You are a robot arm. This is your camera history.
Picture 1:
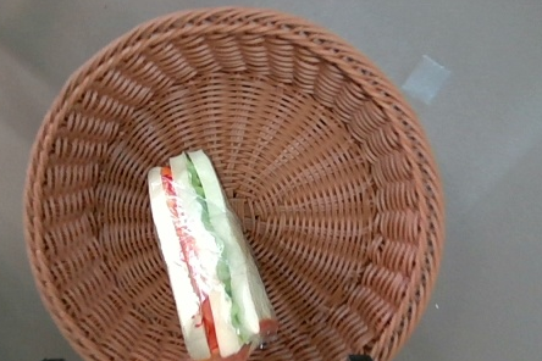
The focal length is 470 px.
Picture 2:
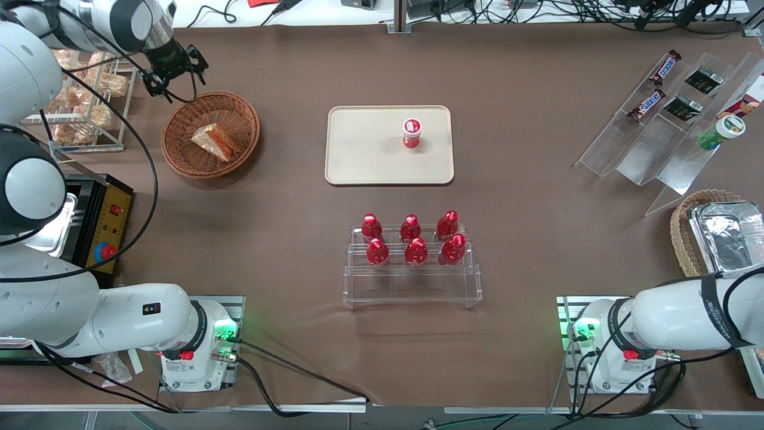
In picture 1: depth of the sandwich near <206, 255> 29.4 centimeters, roughly.
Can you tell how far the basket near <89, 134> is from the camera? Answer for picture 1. 35.2 centimeters, roughly.
